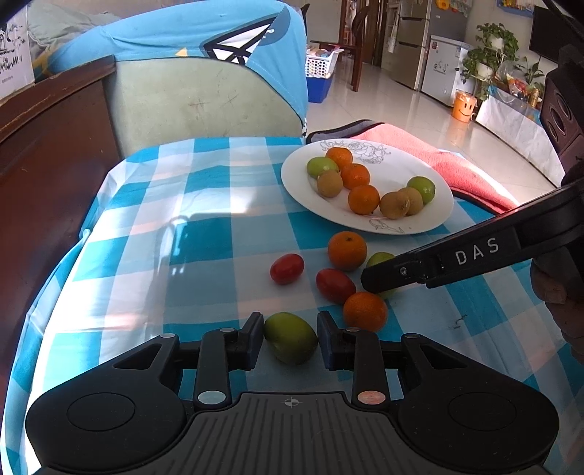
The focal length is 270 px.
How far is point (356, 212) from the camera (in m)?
0.253
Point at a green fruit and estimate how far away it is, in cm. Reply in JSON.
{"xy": [292, 340], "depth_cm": 13.9}
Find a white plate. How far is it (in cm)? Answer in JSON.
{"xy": [390, 167], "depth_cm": 33.7}
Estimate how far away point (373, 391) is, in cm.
6.3
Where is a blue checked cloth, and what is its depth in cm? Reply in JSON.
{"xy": [187, 226], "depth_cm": 25.1}
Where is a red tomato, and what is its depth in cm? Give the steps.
Location: (287, 269)
Edges: (272, 278), (303, 259)
Apparent span = sqrt((303 - 272)^2 + (278 - 259)^2) = 36 px
True span ≈ 2.7 cm
Distance = focal length * true span / apparent span = 270 * 2.7 / 36 = 20.2 cm
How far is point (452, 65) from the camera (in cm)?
182.7
